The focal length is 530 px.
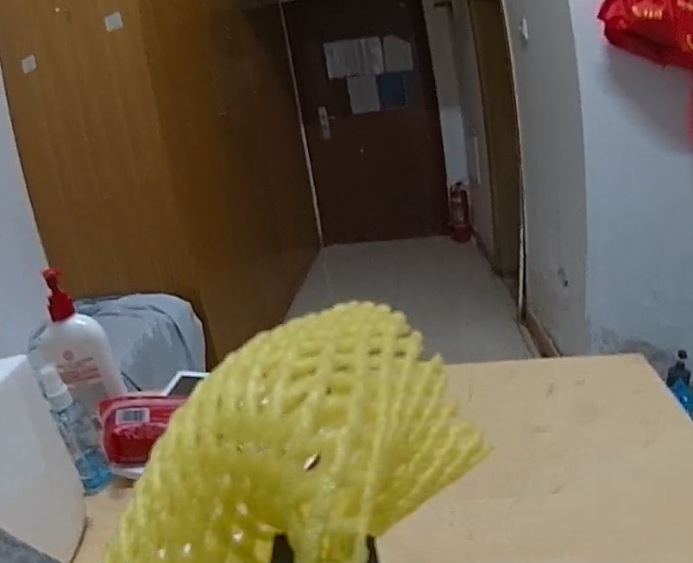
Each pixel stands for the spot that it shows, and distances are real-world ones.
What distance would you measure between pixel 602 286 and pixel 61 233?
1833 millimetres

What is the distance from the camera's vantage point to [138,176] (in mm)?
1648

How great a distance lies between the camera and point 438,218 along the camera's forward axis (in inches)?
162.17

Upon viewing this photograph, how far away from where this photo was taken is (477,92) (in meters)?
2.95

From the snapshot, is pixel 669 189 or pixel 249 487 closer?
pixel 249 487

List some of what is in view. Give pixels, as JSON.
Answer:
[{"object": "yellow foam net", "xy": [321, 432]}]

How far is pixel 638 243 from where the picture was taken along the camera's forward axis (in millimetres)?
1460

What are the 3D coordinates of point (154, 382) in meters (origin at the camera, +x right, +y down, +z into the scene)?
(-0.566, 0.280, 1.471)

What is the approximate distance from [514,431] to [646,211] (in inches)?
51.20

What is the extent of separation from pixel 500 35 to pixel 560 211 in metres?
1.41

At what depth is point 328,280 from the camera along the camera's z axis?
342.0 centimetres

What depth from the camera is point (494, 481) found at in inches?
14.93

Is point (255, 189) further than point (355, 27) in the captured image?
No

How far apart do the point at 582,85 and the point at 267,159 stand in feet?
6.26

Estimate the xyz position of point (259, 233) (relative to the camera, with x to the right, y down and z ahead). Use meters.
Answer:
(-0.421, -0.243, 2.580)

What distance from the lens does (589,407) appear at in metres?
0.46

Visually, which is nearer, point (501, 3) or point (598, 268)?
point (598, 268)

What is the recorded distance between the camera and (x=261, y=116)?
9.440 ft
